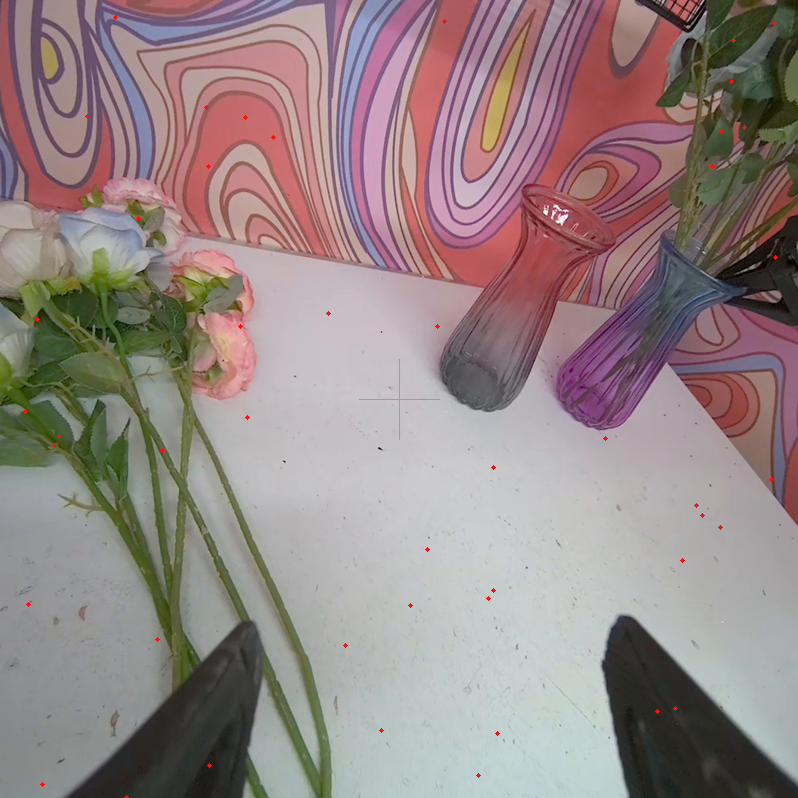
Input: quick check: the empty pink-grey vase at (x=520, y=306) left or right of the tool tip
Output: right
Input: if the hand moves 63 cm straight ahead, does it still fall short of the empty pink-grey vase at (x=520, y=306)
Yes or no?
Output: no
